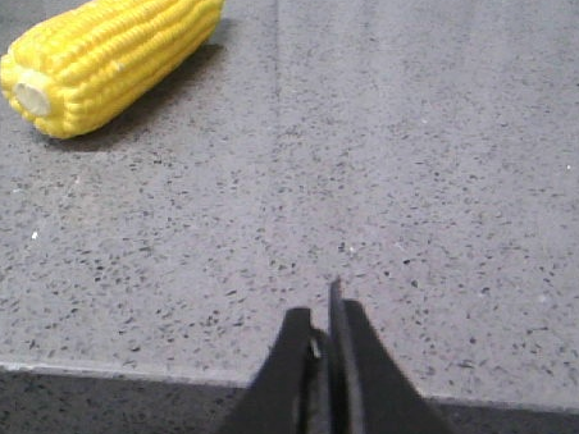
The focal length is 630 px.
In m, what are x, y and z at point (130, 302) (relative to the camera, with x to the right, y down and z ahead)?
(-0.051, 0.027, 0.208)

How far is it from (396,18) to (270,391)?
0.390m

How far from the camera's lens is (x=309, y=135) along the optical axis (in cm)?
29.8

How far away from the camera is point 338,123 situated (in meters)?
0.307

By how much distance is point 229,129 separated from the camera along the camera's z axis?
0.302 m

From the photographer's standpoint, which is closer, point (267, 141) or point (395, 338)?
point (395, 338)

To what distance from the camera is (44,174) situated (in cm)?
27.0

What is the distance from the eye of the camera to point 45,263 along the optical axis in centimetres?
22.4

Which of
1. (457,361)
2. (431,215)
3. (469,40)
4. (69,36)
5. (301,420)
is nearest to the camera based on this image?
(301,420)

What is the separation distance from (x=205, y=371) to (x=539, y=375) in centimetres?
9.6

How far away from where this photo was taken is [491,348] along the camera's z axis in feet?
0.627

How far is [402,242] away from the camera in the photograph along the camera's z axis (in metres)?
0.232

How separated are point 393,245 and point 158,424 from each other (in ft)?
0.327

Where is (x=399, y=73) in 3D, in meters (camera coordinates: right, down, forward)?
(0.063, -0.082, 0.356)

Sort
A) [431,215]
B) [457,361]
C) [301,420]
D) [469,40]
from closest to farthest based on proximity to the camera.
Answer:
[301,420] → [457,361] → [431,215] → [469,40]

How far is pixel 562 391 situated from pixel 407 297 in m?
0.053

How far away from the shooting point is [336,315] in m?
0.110

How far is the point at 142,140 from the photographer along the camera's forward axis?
0.963 ft

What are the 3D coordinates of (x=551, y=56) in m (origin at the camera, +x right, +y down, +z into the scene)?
(0.160, -0.098, 0.377)

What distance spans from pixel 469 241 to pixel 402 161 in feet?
0.194

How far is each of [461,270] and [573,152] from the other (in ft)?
0.351

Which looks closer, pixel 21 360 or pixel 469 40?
pixel 21 360

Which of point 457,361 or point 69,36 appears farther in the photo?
point 69,36
